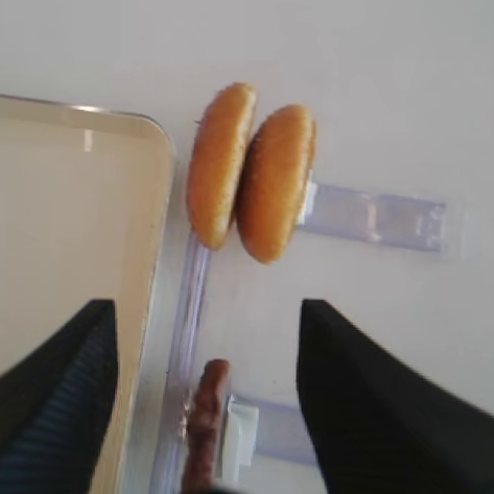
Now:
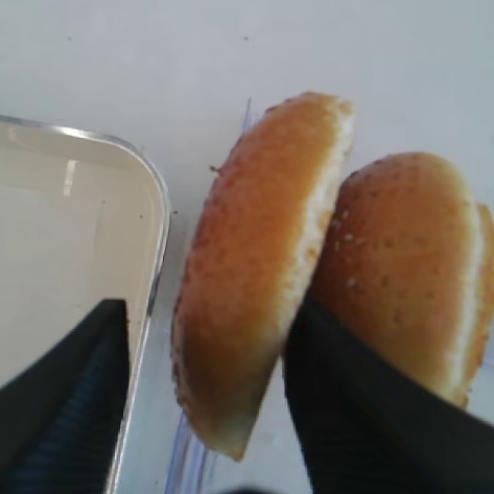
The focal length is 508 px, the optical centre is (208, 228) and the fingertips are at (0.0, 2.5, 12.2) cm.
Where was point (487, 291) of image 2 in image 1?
[310, 149]
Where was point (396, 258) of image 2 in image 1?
[275, 142]
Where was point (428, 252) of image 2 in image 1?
[287, 137]
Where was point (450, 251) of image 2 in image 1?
[295, 134]
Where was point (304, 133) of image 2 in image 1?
[233, 100]
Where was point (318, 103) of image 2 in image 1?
[239, 87]
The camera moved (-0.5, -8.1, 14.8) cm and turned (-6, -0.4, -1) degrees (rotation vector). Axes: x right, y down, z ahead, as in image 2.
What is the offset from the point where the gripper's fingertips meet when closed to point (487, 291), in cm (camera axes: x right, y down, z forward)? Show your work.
Match in image 1: (310, 149)
Lens distortion: small
Corrected for the turn = (310, 149) rotated by (6, 0.4, 1) degrees = (318, 95)
Shift in y = 95 - 291 = -196 px
Pixels from centre = 95 - 228 = -133 px
Depth = (focal length * move down - pixels from centre * move ahead) / shift = (508 * (-8.1) - (-133) * 14.8) / (-196) = (-4114.8 - (-1968.4)) / (-196) = -2146.4 / (-196) = 11.0 cm
Right of the camera = (x - centre x) * depth / focal length = (487 - 208) * 11.0 / 508 = 6.0 cm
Down from the camera = (y - centre y) * depth / focal length = (291 - 228) * 11.0 / 508 = 1.4 cm
Offset = (right, down, depth) - fingertips = (6.0, 1.4, 11.0) - (0.0, 2.5, 12.2) = (6.0, -1.1, -1.2) cm
Is that point where the fingertips would close? no
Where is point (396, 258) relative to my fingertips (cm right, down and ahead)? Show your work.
Match in image 1: (275, 142)
Lens distortion: small
Corrected for the turn = (275, 142) rotated by (6, 0.4, 1) degrees = (282, 87)
Shift in y = 87 - 258 = -171 px
Pixels from centre = 87 - 228 = -141 px
Depth = (focal length * move down - pixels from centre * move ahead) / shift = (508 * (-8.1) - (-141) * 14.8) / (-171) = (-4114.8 - (-2086.8)) / (-171) = -2028 / (-171) = 11.9 cm
Right of the camera = (x - centre x) * depth / focal length = (396 - 208) * 11.9 / 508 = 4.4 cm
Down from the camera = (y - centre y) * depth / focal length = (258 - 228) * 11.9 / 508 = 0.7 cm
Offset = (right, down, depth) - fingertips = (4.4, 0.7, 11.9) - (0.0, 2.5, 12.2) = (4.4, -1.8, -0.3) cm
Is that point where the fingertips would close? no
